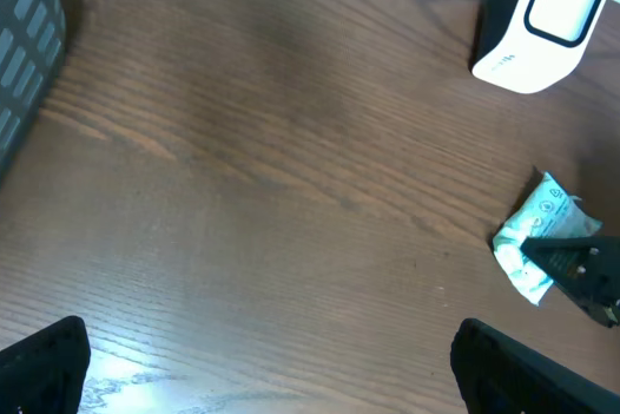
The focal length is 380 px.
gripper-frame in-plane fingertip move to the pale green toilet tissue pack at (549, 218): right: 30.0 centimeters; down: 11.9 centimeters
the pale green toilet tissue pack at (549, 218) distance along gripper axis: 28.5 centimeters
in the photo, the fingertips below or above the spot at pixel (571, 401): above
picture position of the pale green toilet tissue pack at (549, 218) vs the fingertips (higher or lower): higher
